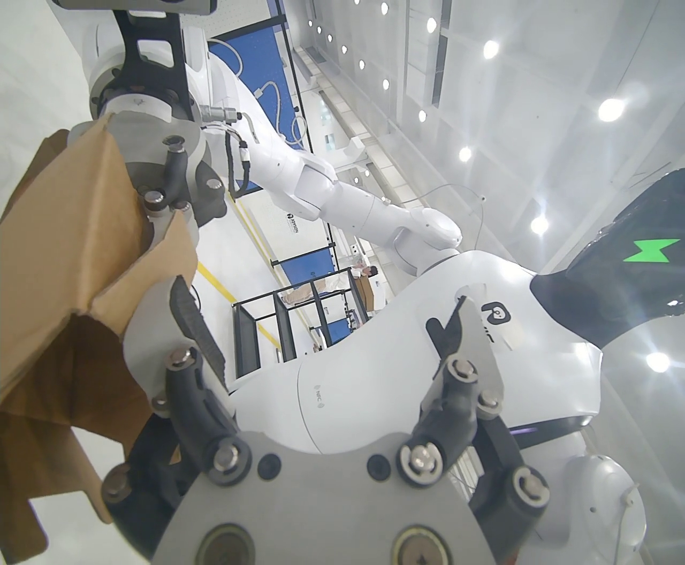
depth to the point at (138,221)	0.11m.
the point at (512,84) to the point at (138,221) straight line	4.32m.
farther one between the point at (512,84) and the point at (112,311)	The point at (512,84).
